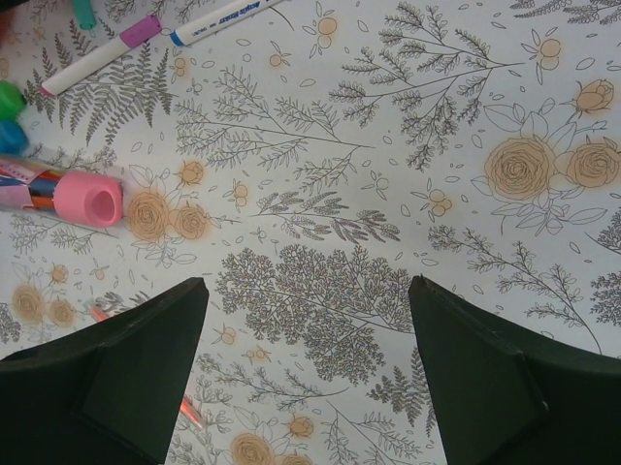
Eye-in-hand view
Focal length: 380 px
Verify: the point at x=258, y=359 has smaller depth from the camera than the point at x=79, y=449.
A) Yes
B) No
B)

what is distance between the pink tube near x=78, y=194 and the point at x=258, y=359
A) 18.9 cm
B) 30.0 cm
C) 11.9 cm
A)

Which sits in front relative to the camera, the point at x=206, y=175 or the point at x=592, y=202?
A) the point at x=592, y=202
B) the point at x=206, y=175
A)

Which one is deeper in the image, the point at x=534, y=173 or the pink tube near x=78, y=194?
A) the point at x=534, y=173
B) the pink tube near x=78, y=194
B)

